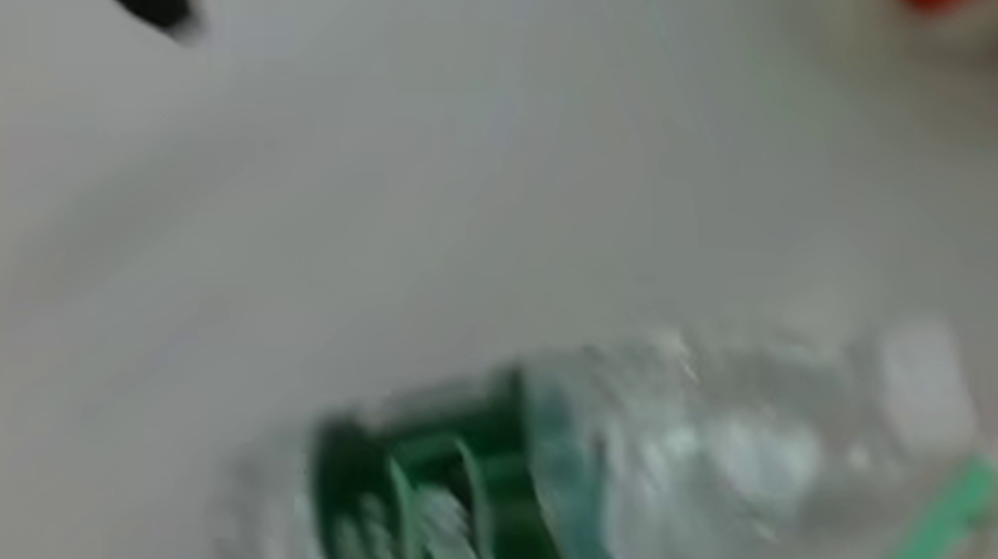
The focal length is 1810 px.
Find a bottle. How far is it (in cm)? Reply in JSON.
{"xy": [572, 476], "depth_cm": 40.5}
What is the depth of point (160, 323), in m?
0.559
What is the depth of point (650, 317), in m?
0.493
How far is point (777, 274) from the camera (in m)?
0.487
